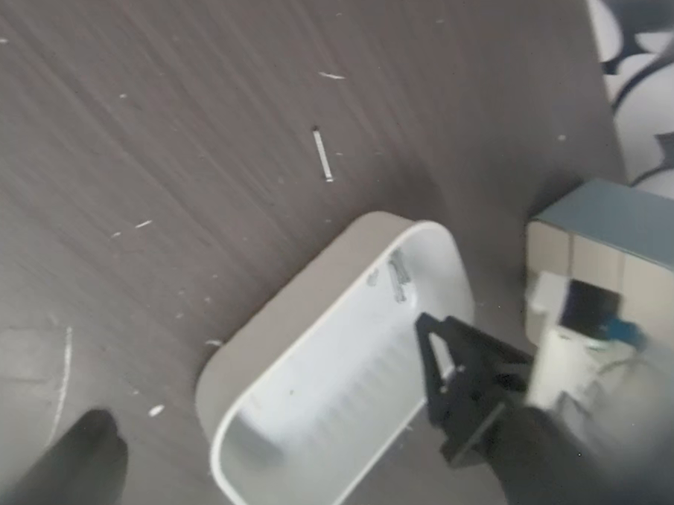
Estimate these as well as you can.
Comparing point column 339, row 13 and point column 444, row 44, the smaller distance from the camera belongs to point column 339, row 13.
The direct distance between point column 260, row 201 and point column 419, row 97 works out to 177 millimetres.
The distance between the camera and point column 552, row 495 comes out to 85 millimetres.
